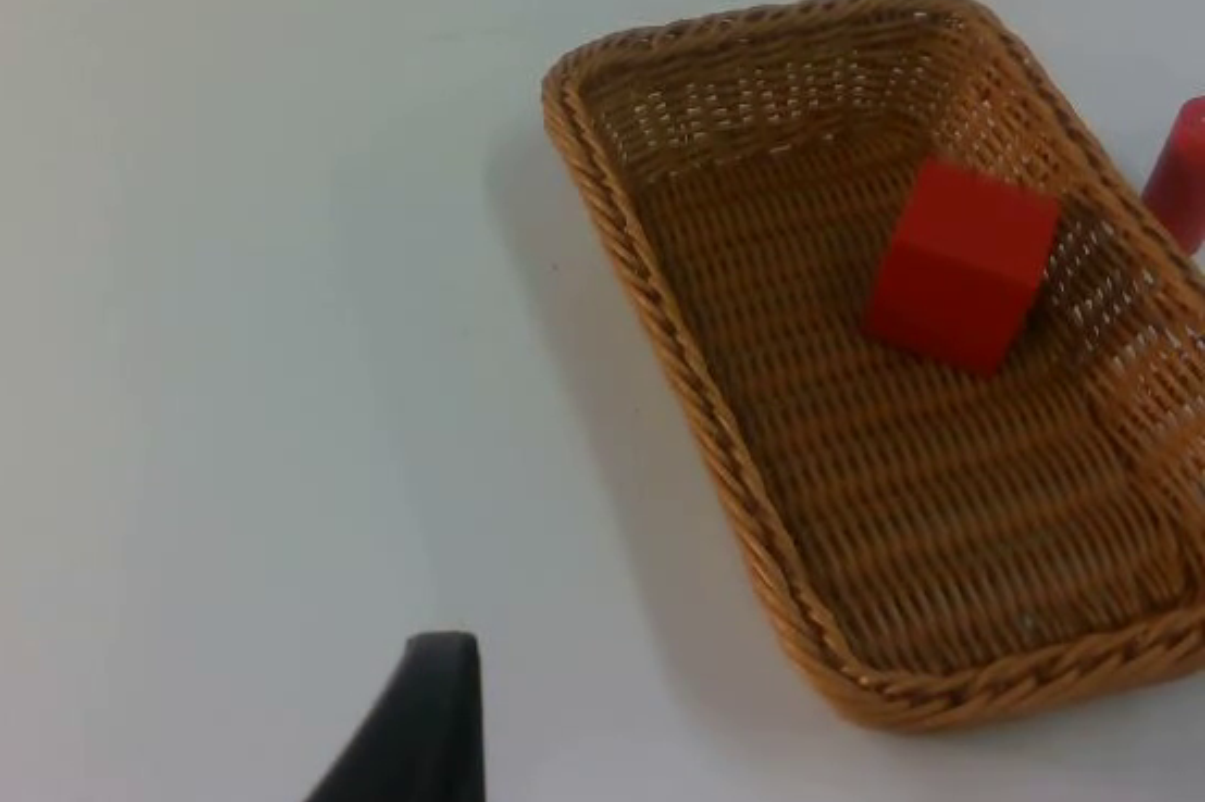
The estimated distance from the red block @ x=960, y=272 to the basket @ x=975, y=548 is 3.6 inches.
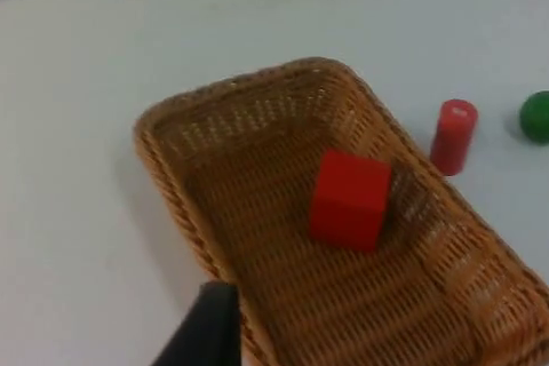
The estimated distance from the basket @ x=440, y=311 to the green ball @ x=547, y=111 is 8.5 inches.
